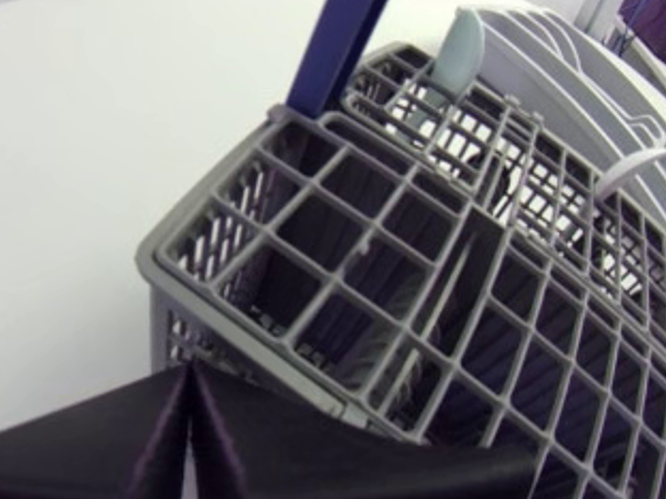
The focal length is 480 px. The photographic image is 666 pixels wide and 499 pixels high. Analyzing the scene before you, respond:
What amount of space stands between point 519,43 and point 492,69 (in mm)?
73

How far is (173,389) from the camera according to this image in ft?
0.284

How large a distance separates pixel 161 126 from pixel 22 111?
94 mm

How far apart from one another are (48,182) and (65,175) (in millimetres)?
11

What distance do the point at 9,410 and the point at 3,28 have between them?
12.85 inches

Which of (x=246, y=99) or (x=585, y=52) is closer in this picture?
(x=246, y=99)

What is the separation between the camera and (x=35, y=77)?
27.7 centimetres

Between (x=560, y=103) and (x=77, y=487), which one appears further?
(x=560, y=103)

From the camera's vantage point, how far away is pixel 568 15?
1343 millimetres

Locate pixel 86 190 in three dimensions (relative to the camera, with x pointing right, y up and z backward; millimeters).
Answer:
(-131, 32, -235)

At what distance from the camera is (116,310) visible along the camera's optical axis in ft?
0.660

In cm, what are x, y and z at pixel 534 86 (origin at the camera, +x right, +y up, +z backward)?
(20.1, 14.9, -41.7)

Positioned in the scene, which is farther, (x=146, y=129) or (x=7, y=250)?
(x=146, y=129)

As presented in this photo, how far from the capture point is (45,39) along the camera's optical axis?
0.308 metres

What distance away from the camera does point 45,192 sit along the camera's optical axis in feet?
0.736

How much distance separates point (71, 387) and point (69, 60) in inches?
9.90

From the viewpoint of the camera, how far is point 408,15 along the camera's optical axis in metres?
0.520

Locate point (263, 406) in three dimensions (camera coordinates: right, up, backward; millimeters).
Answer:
(-11, -26, -76)

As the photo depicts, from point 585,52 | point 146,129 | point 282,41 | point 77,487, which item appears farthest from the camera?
point 585,52

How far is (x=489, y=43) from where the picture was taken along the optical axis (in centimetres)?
43.1

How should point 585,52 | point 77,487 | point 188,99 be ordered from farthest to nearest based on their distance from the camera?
point 585,52, point 188,99, point 77,487

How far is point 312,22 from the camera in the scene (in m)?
0.432

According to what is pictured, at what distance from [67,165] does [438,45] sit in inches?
15.93
